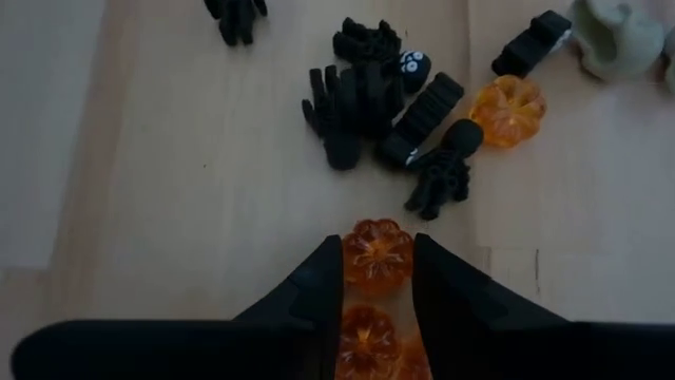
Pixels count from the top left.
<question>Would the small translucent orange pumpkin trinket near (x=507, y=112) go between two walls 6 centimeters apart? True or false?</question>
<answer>true</answer>
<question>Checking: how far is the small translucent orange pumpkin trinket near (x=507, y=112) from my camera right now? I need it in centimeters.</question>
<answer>11.1</answer>
